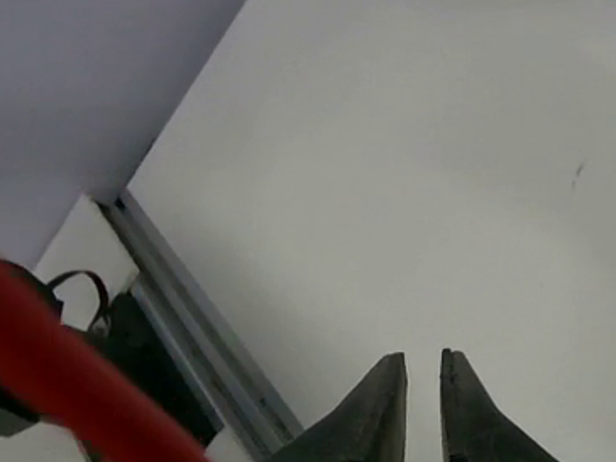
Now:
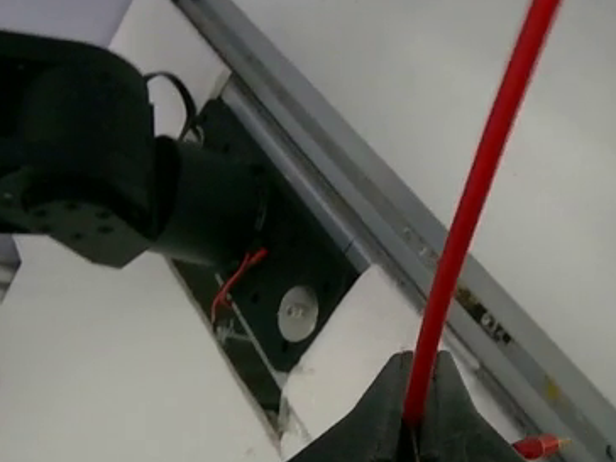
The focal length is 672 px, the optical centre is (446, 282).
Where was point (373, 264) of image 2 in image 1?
[226, 426]
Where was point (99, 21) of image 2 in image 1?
[40, 229]
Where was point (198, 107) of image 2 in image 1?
[110, 299]
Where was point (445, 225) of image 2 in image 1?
[285, 391]
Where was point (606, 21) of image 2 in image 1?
[392, 237]
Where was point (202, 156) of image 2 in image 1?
[101, 342]
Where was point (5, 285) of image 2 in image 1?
out of view
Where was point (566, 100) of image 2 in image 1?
[366, 294]
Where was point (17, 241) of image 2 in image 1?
out of view
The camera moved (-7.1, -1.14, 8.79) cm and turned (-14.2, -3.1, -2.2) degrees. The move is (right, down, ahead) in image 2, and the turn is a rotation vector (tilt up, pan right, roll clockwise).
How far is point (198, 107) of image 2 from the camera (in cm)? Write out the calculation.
Same point in image 1: (110, 299)
Lens distortion: small
Corrected for the turn = (110, 299) rotated by (14.2, 3.1, 2.2) degrees = (149, 119)
Shift in x = 149 - 198 = -49 px
Pixels from centre = 149 - 446 = -297 px
Depth = (focal length · move right - pixels from centre · move ahead) / shift = (672 · (-7.1) - (-297) · 8.79) / (-49) = (-4771.2 - (-2610.63)) / (-49) = -2160.57 / (-49) = 44.1 cm
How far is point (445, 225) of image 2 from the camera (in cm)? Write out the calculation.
Same point in image 1: (285, 391)
Lens distortion: small
Corrected for the turn = (285, 391) rotated by (14.2, 3.1, 2.2) degrees = (323, 218)
Shift in x = 323 - 445 = -122 px
Pixels from centre = 323 - 446 = -123 px
Depth = (focal length · move right - pixels from centre · move ahead) / shift = (672 · (-7.1) - (-123) · 8.79) / (-122) = (-4771.2 - (-1081.17)) / (-122) = -3690.03 / (-122) = 30.2 cm
